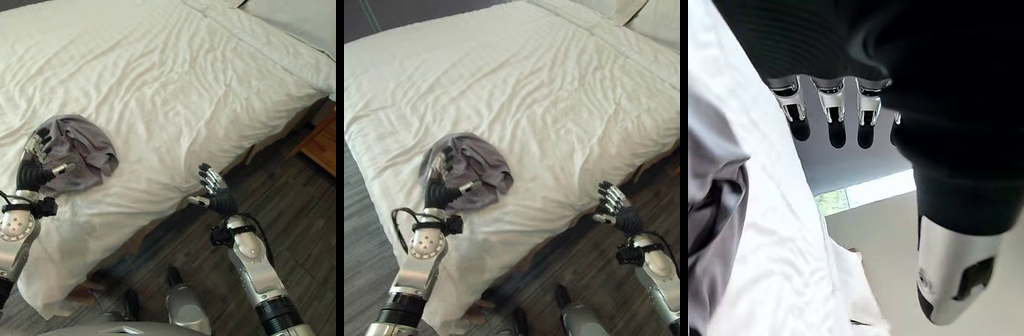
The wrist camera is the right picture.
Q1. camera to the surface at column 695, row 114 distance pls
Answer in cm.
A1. 23.4 cm

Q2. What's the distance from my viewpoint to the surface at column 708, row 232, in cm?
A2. 20.1 cm

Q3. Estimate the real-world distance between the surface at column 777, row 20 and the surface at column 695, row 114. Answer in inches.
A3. 8.6 in

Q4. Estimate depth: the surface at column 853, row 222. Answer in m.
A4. 1.581 m

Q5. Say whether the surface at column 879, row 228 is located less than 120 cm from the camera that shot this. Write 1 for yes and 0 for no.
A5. 0

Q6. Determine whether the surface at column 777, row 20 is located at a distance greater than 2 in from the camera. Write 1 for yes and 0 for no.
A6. 1

